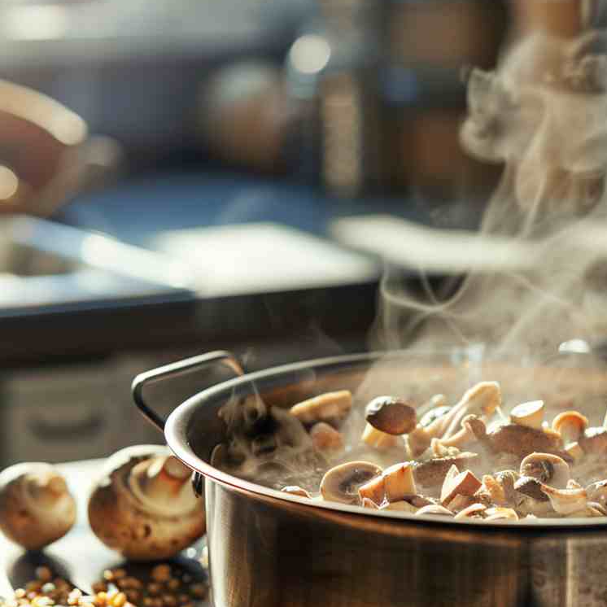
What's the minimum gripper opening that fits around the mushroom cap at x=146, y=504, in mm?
59 millimeters
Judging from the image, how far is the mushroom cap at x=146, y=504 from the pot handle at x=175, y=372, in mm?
87 millimeters
